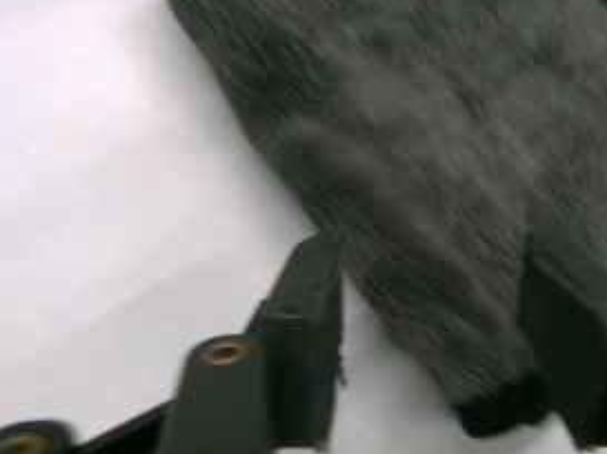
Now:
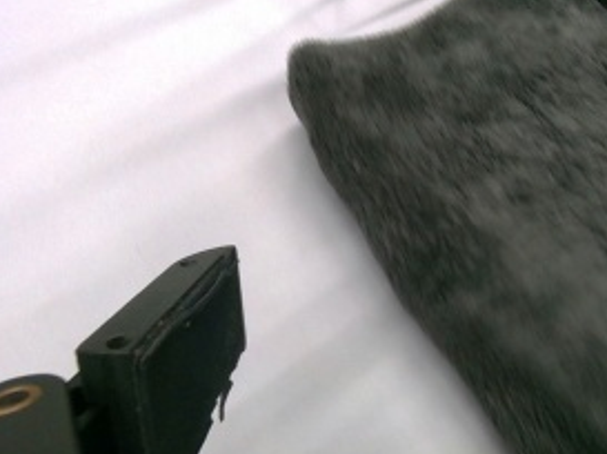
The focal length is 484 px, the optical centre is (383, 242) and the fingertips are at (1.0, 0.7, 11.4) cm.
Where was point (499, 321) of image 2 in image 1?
[335, 145]
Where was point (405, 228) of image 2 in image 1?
[246, 56]
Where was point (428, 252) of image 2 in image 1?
[265, 77]
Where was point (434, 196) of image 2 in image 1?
[278, 29]
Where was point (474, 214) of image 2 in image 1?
[321, 49]
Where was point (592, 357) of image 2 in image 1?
[427, 178]
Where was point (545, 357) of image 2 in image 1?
[376, 172]
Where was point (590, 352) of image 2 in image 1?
[425, 174]
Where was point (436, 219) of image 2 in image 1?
[277, 47]
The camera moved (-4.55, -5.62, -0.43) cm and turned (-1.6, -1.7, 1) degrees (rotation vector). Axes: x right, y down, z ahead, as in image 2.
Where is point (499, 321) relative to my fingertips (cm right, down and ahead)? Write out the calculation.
In image 1: (335, 145)
Lens distortion: small
Without the rotation = (335, 145) rotated by (1.6, 1.7, -1) degrees = (347, 132)
Shift in y = 132 - 321 = -189 px
Pixels from centre = 132 - 242 = -110 px
Depth = (focal length * move down - pixels from centre * move ahead) / shift = (484 * (-5.62) - (-110) * (-0.43)) / (-189) = (-2720.08 - 47.3) / (-189) = -2767.38 / (-189) = 14.6 cm
Right of the camera = (x - centre x) * depth / focal length = (499 - 383) * 14.6 / 484 = 3.5 cm
Down from the camera = (y - centre y) * depth / focal length = (321 - 242) * 14.6 / 484 = 2.4 cm
Offset = (right, down, depth) - fingertips = (3.5, 2.4, 14.6) - (1.0, 0.7, 11.4) = (2.5, 1.7, 3.2) cm
Is that point where the fingertips would close? no
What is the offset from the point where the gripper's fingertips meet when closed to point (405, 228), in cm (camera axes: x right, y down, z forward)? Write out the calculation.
In image 1: (246, 56)
Lens distortion: small
Without the rotation = (246, 56) rotated by (1.6, 1.7, -1) degrees = (257, 44)
Shift in y = 44 - 228 = -184 px
Pixels from centre = 44 - 242 = -198 px
Depth = (focal length * move down - pixels from centre * move ahead) / shift = (484 * (-5.62) - (-198) * (-0.43)) / (-184) = (-2720.08 - 85.14) / (-184) = -2805.22 / (-184) = 15.2 cm
Right of the camera = (x - centre x) * depth / focal length = (405 - 383) * 15.2 / 484 = 0.7 cm
Down from the camera = (y - centre y) * depth / focal length = (228 - 242) * 15.2 / 484 = -0.4 cm
Offset = (right, down, depth) - fingertips = (0.7, -0.4, 15.2) - (1.0, 0.7, 11.4) = (-0.3, -1.1, 3.8) cm
Is that point where the fingertips would close? no
